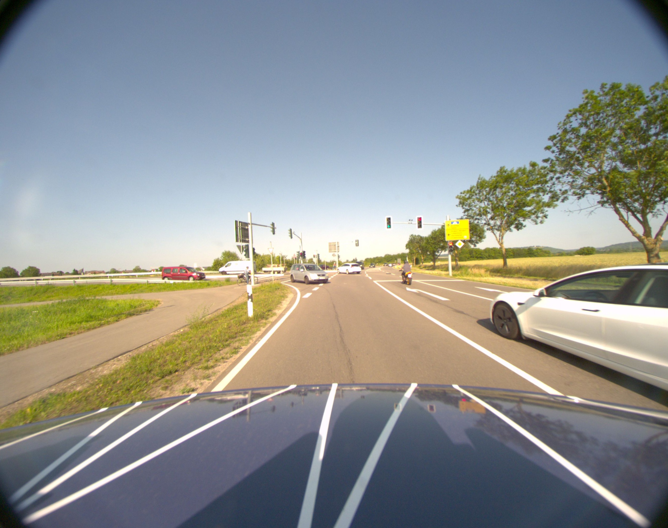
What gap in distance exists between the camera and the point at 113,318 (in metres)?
9.78

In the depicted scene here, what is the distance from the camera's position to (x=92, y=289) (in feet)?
78.0

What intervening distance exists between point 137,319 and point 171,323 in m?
2.63

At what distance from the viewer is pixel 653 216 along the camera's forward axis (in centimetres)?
1436

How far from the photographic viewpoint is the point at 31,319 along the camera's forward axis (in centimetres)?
1029

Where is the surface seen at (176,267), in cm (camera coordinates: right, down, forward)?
(-1851, 8, 2733)

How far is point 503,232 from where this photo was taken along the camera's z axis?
28227mm

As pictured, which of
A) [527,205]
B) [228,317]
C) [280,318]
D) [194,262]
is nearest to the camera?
[280,318]

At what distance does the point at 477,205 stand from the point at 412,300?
2499cm

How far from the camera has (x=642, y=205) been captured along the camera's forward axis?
14.1 m

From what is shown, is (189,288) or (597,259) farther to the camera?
(597,259)

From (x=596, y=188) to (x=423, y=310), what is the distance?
1850 centimetres

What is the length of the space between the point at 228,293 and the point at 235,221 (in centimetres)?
593

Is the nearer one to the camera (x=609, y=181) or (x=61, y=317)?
(x=61, y=317)

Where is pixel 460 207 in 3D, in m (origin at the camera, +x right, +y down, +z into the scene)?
(16.18, -7.66, 30.38)

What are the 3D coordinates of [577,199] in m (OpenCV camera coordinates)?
(19.30, -5.32, 18.73)

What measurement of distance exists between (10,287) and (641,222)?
55385mm

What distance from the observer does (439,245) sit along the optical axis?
169 ft

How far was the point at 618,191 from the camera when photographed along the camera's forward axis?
12559 millimetres

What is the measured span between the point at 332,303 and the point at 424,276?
18.6 meters

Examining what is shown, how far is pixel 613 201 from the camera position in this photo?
50.8 feet

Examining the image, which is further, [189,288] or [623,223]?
[189,288]

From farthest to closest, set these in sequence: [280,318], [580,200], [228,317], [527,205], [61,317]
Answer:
[527,205] > [580,200] > [61,317] > [228,317] > [280,318]
